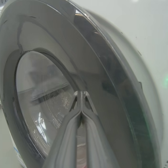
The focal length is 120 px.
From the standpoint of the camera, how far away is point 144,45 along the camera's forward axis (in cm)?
12.3

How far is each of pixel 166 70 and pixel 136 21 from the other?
0.06 metres

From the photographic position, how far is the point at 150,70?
0.12 metres

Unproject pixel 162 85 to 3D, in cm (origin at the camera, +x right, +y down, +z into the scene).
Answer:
(8.1, 0.1, 12.2)

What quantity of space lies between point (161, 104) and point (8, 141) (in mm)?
825

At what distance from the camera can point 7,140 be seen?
657mm

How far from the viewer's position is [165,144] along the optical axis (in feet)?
0.45

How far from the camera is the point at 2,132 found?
70.4 centimetres

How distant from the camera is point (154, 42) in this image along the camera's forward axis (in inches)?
4.62

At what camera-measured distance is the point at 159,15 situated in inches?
4.37

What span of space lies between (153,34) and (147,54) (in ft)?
0.07

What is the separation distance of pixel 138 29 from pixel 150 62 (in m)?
0.04

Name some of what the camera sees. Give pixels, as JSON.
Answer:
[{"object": "blurred door", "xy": [105, 77]}]

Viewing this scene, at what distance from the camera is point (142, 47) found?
0.12 m

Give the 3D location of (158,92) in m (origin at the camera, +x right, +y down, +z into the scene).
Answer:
(0.080, 0.009, 0.127)
